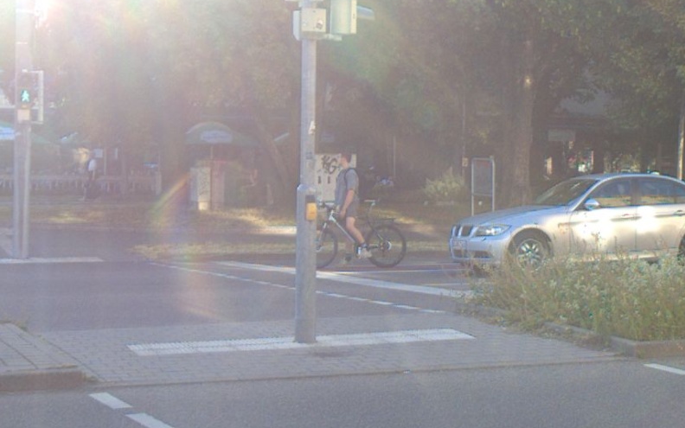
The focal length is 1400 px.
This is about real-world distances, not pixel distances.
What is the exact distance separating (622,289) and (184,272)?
10919mm

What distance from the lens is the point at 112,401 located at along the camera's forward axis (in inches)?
339

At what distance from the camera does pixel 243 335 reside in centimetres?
1151

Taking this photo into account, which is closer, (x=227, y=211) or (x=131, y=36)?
(x=131, y=36)

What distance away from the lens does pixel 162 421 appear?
26.5 feet

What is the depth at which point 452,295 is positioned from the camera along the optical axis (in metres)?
15.7

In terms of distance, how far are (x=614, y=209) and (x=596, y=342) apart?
9.28 meters

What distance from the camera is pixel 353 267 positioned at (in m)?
22.2

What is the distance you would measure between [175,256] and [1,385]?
54.9ft

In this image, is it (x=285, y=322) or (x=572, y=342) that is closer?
(x=572, y=342)

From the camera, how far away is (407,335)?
11.2 meters

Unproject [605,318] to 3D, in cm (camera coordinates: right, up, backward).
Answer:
(207, -78, -1085)

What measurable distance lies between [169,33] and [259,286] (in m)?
11.9

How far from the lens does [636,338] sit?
34.8ft

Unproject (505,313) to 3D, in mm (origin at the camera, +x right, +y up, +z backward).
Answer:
(1446, -842, -12348)

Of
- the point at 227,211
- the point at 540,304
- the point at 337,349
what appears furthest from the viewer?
the point at 227,211

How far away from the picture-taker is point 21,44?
25.2 metres

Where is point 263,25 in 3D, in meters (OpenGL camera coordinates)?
(-1.58, 3.63, -28.41)

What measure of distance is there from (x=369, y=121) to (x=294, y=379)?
50.0 meters

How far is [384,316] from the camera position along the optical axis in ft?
42.0

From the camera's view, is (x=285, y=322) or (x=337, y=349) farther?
(x=285, y=322)

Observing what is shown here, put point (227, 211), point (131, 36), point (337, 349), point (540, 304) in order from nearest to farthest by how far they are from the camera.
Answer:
point (337, 349) → point (540, 304) → point (131, 36) → point (227, 211)

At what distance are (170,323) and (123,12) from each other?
59.3 feet
